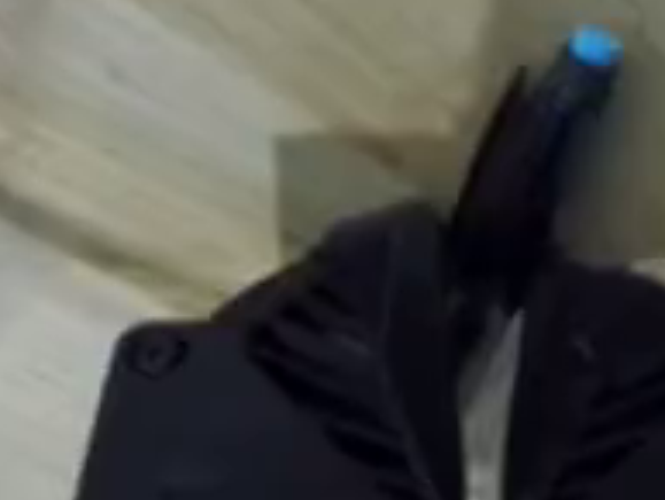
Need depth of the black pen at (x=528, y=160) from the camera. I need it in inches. 7.9 inches
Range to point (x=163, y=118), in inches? 8.0 inches
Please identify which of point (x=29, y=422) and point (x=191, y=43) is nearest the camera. point (x=191, y=43)
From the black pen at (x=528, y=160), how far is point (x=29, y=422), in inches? 4.1 inches
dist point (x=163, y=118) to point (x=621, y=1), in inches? 2.9 inches
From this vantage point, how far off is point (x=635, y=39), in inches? 7.3 inches
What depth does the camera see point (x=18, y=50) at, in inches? 7.8 inches
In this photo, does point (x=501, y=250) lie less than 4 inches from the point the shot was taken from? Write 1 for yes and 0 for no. 0
